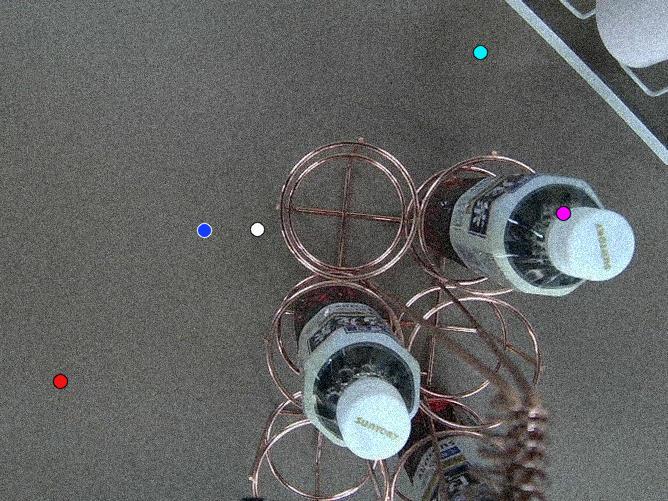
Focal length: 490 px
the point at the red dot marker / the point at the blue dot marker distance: 188 millimeters.
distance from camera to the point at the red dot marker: 436 millimeters.
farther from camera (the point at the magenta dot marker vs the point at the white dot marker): The point at the white dot marker.
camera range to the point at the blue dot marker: 432 millimeters.
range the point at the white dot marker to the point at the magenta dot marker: 264 millimeters.
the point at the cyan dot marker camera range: 431 millimeters.
